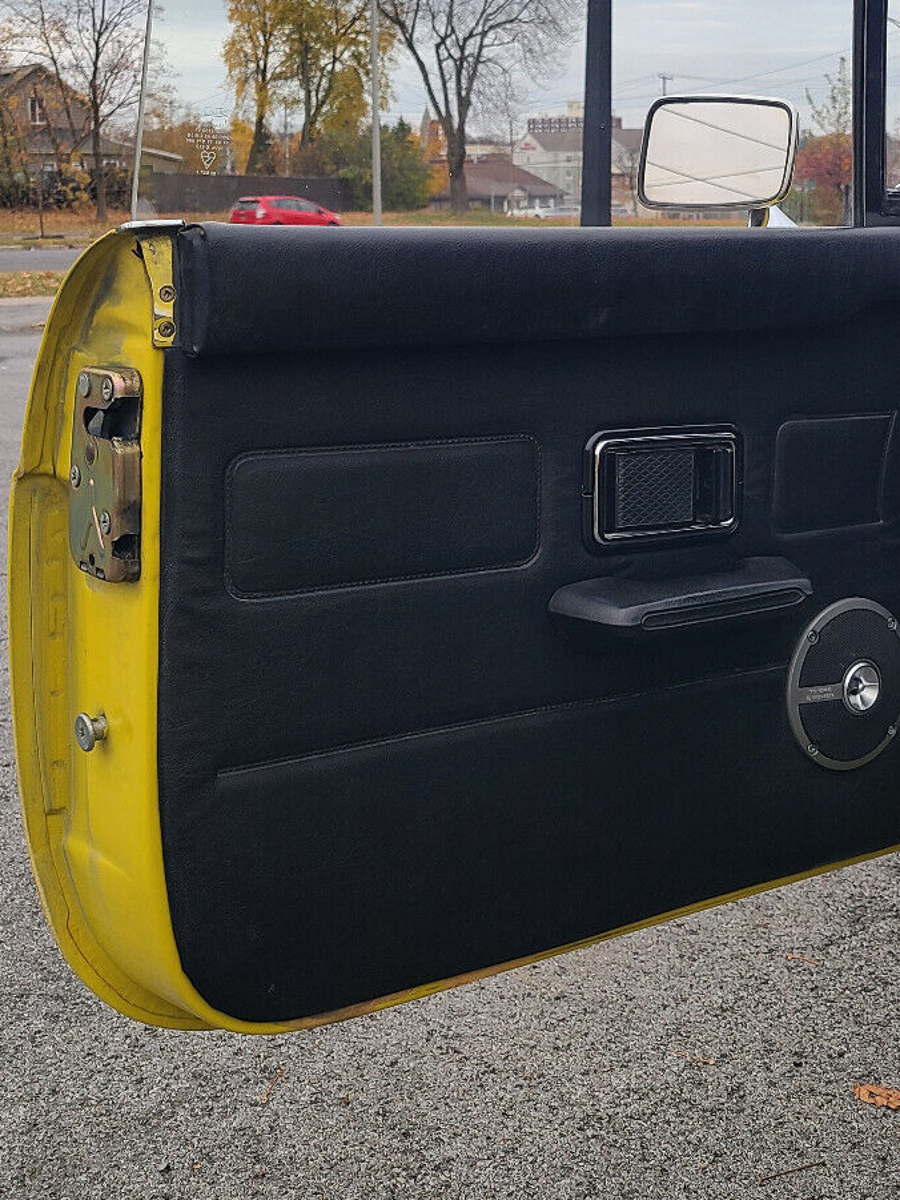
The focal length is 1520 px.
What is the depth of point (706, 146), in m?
2.230
